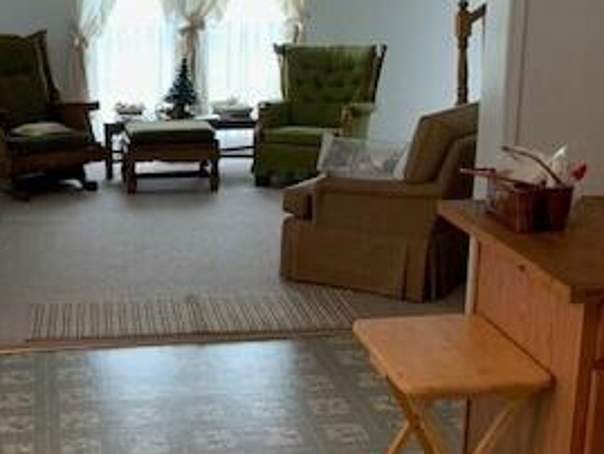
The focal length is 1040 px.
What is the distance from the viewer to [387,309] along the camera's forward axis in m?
4.98

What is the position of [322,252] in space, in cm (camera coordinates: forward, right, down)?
(527, 9, 13)

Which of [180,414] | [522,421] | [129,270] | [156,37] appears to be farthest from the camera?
[156,37]

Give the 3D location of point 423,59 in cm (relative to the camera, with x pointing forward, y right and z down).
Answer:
(921, 100, -142)

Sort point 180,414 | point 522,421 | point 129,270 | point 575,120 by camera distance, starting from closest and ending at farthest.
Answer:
point 522,421 → point 180,414 → point 575,120 → point 129,270

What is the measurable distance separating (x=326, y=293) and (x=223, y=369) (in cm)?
111

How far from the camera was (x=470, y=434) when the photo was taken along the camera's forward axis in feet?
10.2

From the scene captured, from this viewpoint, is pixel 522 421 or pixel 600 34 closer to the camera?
pixel 522 421

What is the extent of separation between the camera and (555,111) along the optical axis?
4.38m

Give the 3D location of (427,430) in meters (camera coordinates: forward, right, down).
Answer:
(2.76, 0.32, 0.53)

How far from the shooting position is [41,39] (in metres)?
7.80

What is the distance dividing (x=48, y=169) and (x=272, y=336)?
3.22 meters

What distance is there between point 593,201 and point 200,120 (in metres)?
4.96

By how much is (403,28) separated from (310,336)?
16.4ft

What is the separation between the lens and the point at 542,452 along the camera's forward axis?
2647 millimetres

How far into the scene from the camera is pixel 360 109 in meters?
7.40

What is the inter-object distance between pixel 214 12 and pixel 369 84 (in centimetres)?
155

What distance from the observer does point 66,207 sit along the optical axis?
22.7 feet

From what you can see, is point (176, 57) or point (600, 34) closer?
point (600, 34)

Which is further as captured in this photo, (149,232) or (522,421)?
(149,232)

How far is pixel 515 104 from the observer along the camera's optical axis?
4.33m

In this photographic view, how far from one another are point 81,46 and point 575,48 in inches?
193

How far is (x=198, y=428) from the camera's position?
3.64 metres
